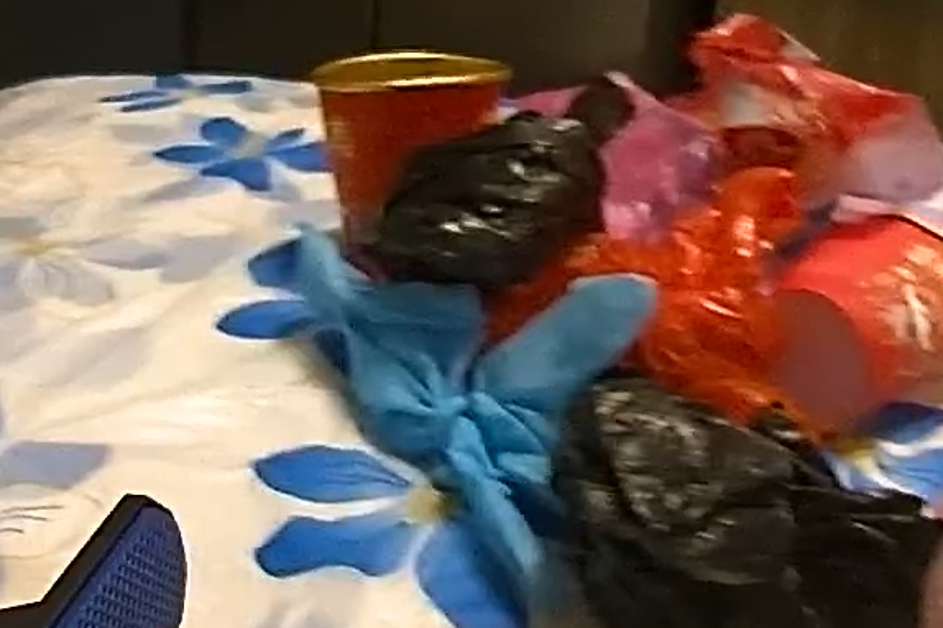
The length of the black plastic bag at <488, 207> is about 7.6 centimeters.
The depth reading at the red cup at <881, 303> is 31.9 centimeters.
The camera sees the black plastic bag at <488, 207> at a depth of 29.5 centimeters.
